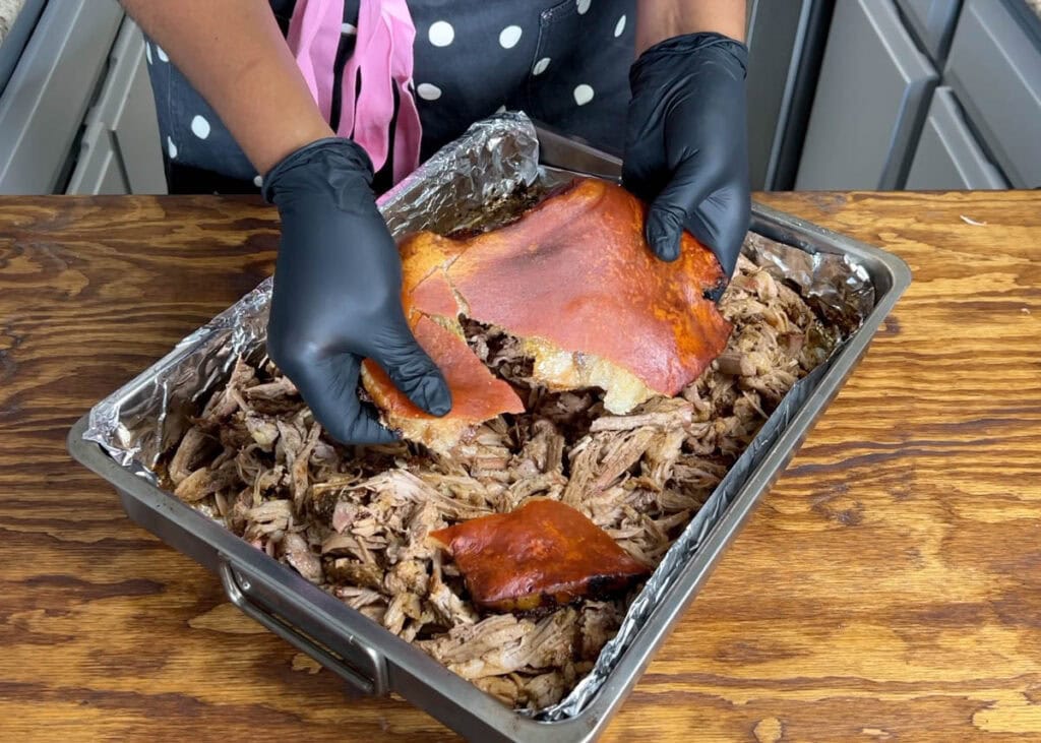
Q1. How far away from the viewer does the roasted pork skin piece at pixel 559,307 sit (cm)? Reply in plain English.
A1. The depth of the roasted pork skin piece at pixel 559,307 is 90.8 cm.

